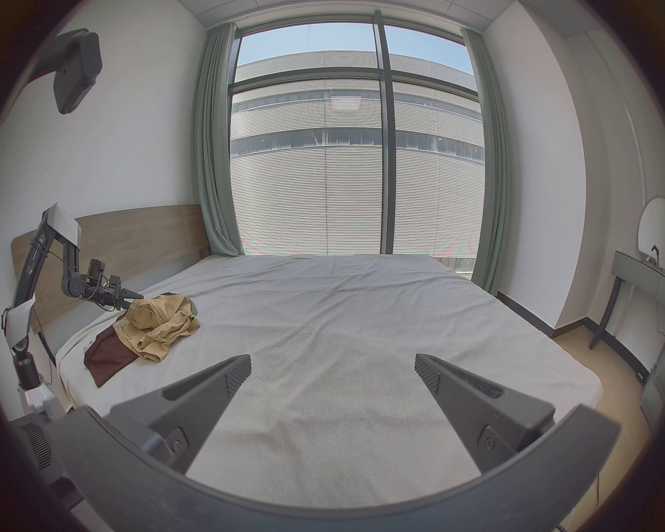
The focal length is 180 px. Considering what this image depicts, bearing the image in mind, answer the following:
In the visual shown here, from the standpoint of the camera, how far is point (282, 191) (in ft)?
4.674

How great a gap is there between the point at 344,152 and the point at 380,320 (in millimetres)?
1372

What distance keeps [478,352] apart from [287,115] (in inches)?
75.60

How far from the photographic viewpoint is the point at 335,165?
138.0 centimetres

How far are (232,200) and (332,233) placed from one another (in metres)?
0.896

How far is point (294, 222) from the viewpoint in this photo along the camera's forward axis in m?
1.503

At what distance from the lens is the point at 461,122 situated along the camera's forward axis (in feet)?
3.653

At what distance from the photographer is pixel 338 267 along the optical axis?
114.0 cm

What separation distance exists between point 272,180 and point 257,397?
1.516 metres

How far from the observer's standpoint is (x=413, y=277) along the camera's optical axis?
93.5 cm

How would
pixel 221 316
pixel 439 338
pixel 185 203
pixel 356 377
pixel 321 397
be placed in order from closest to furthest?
1. pixel 321 397
2. pixel 356 377
3. pixel 439 338
4. pixel 221 316
5. pixel 185 203

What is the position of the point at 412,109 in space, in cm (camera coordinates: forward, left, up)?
(113.0, -67.8, 132.2)

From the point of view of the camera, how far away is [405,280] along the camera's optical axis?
0.916 metres

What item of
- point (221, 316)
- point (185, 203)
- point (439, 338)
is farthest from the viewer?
point (185, 203)

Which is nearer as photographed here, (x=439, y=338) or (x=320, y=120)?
(x=439, y=338)

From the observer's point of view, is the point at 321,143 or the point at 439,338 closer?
the point at 439,338

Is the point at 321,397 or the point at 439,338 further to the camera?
the point at 439,338

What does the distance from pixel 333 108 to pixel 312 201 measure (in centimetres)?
85.7

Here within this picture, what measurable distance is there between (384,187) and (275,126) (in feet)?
3.524

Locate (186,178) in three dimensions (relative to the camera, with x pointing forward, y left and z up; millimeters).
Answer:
(1194, 1258, 762)

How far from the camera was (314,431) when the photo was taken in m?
0.251

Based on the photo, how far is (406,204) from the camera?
136.0 centimetres

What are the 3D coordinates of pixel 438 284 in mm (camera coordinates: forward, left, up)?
(843, -551, -96)
